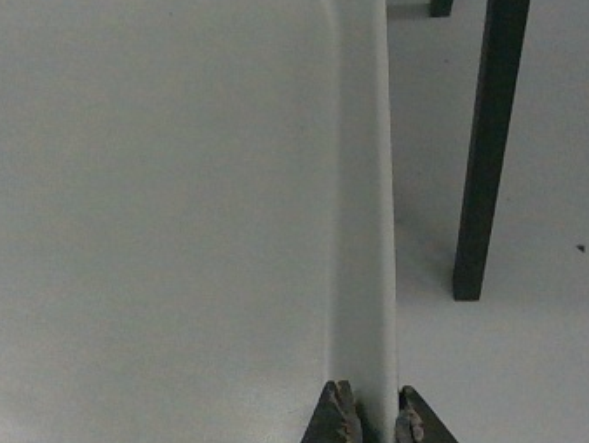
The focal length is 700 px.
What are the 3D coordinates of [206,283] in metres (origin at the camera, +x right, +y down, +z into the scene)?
(-0.015, 0.011, 0.119)

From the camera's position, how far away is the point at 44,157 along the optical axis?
0.134 metres

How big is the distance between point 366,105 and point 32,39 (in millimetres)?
78

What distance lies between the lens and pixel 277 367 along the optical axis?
0.110 m

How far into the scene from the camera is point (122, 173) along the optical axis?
0.132m

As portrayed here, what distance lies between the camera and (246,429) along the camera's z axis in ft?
0.345

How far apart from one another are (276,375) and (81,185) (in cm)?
5.2

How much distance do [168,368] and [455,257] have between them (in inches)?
37.03

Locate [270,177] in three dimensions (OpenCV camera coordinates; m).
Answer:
(-0.004, -0.008, 0.131)

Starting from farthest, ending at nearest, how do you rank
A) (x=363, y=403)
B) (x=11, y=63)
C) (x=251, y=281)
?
1. (x=11, y=63)
2. (x=251, y=281)
3. (x=363, y=403)

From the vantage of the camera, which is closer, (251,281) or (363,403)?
(363,403)

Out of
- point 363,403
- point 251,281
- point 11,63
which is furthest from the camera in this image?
point 11,63

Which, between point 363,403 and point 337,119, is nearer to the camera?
point 363,403

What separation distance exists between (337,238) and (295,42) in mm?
48

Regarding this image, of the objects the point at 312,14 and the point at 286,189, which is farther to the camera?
the point at 312,14

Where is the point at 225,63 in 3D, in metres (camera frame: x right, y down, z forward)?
(-0.014, -0.033, 0.146)

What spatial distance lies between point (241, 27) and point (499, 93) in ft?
2.215

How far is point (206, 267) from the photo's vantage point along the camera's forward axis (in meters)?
0.121

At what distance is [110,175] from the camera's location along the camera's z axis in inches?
5.18

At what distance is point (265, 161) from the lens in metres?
0.133

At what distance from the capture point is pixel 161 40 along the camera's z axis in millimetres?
149

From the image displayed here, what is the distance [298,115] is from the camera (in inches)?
5.43

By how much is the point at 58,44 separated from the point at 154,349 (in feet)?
0.243
